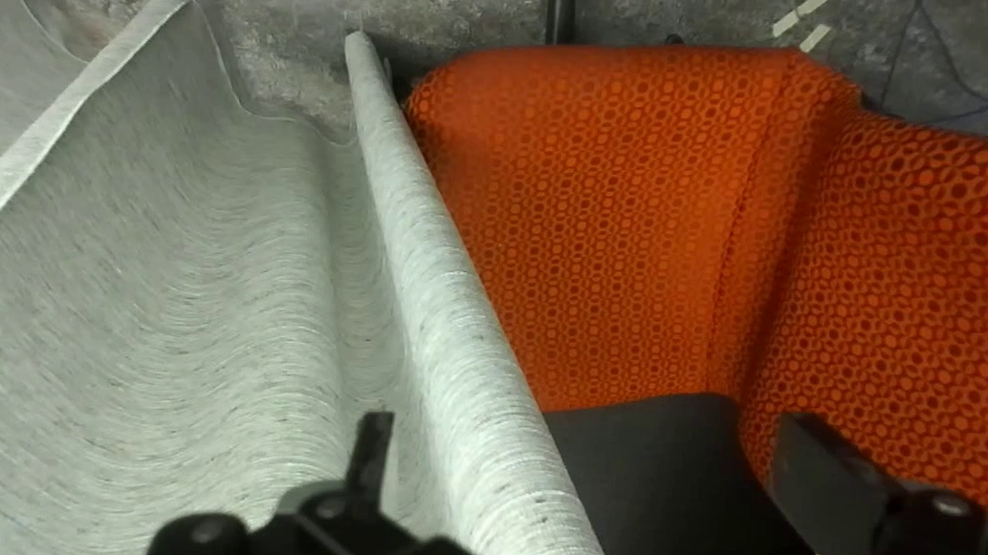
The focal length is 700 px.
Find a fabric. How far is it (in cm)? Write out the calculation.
Pixel: (774, 249)
Edge pixels: (715, 391), (784, 51)
Apparent size = sqrt((784 - 715)**2 + (391 - 51)**2) = 347 px
True size ~ 40.7 cm
Distance from the camera = focal length * true size / apparent size = 700 * 40.7 / 347 = 82.1 cm
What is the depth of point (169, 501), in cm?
38.2
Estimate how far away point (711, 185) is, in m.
0.768
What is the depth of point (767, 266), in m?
0.776
